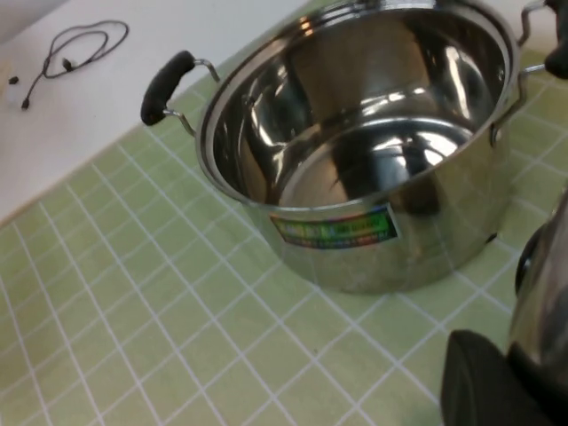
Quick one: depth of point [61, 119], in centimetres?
Roughly 75.2 centimetres.

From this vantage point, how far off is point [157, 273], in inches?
Roughly 20.0 inches.

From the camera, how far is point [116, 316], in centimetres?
Roughly 49.4 centimetres.

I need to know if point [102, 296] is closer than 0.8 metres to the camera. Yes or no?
Yes.

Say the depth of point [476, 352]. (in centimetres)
Roughly 10.2 centimetres.

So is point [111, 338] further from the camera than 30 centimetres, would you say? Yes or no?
Yes.

